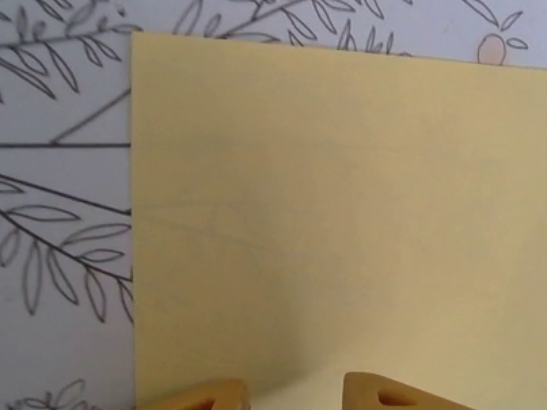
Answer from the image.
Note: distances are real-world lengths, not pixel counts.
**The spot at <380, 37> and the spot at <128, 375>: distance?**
7.0 cm

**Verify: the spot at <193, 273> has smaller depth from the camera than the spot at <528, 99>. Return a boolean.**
true

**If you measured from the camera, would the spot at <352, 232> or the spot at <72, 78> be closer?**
the spot at <72, 78>

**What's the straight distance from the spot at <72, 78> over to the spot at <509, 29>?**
8.7 cm

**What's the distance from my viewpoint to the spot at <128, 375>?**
8.3 cm

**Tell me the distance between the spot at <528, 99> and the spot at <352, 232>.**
5.4 cm

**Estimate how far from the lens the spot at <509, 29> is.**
10.9 cm

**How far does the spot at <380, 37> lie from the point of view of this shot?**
9.3 cm

